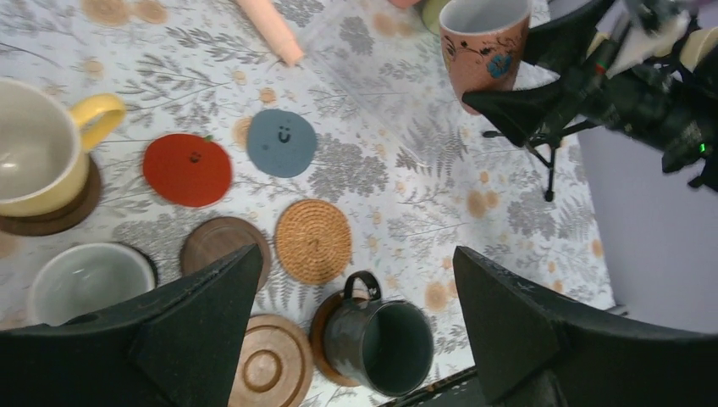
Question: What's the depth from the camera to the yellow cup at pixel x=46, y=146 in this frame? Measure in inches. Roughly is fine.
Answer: 12 in

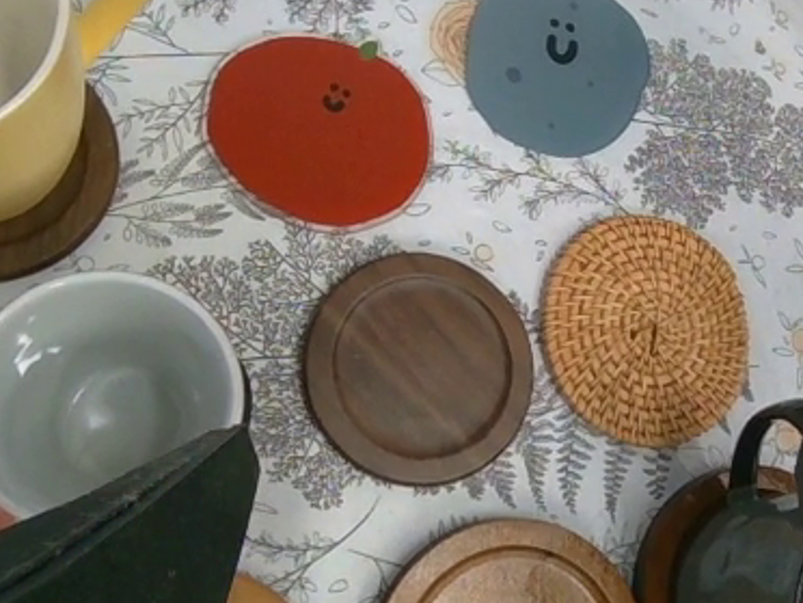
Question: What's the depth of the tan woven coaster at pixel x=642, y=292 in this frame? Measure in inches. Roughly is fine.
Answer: 16 in

